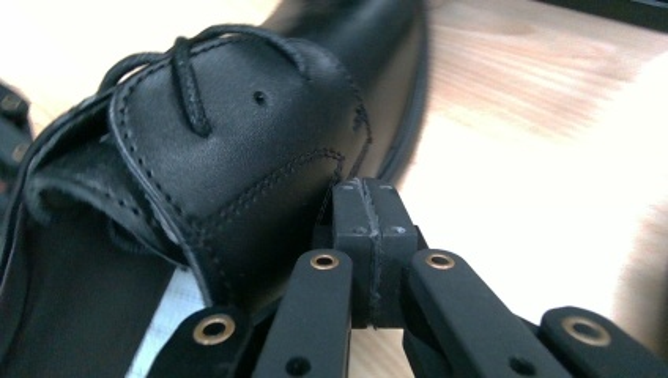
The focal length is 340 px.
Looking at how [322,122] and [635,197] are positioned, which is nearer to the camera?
[322,122]

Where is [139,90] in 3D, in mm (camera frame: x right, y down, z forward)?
(-45, -23, 80)

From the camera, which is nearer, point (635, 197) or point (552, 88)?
point (635, 197)

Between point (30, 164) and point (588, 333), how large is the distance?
12.5 centimetres

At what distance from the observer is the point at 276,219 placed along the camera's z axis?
0.09 m

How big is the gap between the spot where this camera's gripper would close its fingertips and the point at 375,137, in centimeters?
4.4

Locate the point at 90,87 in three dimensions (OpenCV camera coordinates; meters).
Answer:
(-0.180, -0.076, 0.253)

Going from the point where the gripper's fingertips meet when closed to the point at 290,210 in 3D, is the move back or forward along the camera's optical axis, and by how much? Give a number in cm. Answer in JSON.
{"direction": "back", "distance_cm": 1.9}

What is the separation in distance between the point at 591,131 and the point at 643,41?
0.05 meters

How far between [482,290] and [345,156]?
0.07m

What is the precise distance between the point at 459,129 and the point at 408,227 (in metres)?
0.10

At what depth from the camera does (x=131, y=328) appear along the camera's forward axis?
0.515 ft

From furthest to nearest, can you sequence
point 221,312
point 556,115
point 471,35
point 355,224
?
point 471,35, point 556,115, point 355,224, point 221,312

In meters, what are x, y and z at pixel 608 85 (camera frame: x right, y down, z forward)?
(0.126, -0.047, 0.154)

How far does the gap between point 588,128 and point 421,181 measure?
76 millimetres

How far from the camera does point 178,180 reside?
0.250 feet

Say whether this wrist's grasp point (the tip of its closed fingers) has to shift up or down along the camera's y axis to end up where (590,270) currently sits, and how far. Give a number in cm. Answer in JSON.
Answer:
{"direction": "down", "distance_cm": 2.2}

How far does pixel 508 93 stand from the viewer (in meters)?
0.17

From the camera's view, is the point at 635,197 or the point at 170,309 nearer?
the point at 635,197

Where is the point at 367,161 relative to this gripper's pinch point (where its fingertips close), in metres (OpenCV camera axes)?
(0.006, -0.020, 0.029)

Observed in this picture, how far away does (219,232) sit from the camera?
7.8 cm

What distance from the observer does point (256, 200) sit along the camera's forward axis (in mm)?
85

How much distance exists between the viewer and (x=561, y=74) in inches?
6.38

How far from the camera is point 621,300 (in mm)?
123

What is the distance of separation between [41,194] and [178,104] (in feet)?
0.14

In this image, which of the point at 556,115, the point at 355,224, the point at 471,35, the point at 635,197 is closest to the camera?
the point at 355,224

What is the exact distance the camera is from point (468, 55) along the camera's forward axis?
0.18 metres
